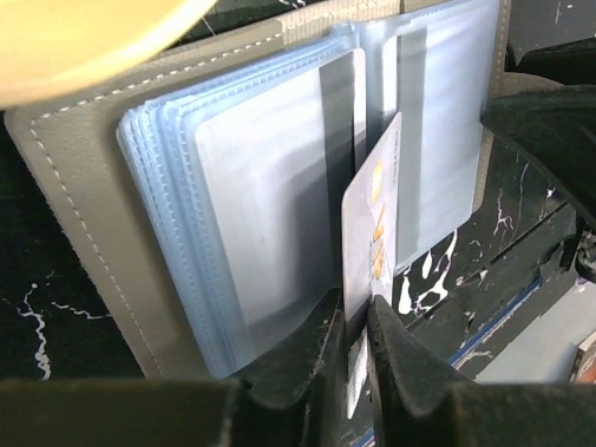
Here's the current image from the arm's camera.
How far must the jaws travel forward to reach the level of the thin pale card seen at 368,203?
7 mm.
How far must the arm move sideways so the gripper is aligned with the thin pale card seen at 368,203?
Right by 4 mm.
